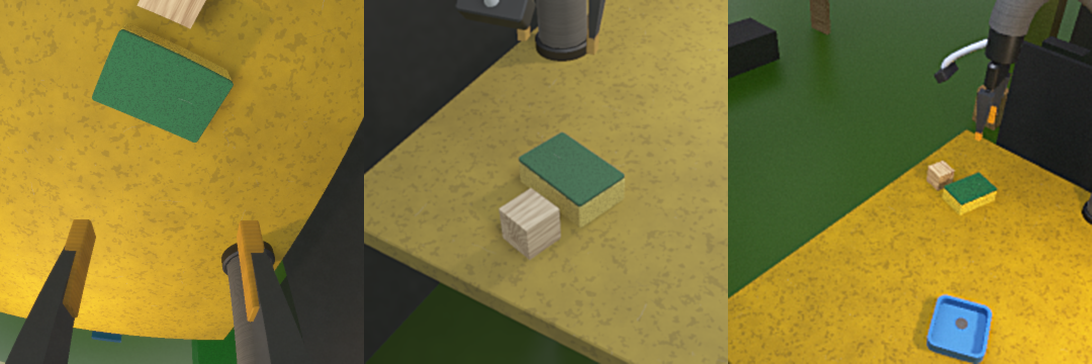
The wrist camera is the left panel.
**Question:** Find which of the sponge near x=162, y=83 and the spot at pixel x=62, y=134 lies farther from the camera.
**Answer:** spot at pixel x=62, y=134

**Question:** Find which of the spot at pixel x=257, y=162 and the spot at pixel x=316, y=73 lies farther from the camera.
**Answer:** spot at pixel x=257, y=162

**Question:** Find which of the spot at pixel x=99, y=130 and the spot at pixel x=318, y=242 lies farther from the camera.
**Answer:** spot at pixel x=318, y=242

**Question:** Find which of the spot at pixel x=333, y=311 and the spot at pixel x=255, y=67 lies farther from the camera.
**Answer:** spot at pixel x=333, y=311

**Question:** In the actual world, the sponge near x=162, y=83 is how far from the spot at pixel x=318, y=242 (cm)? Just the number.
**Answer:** 73.1

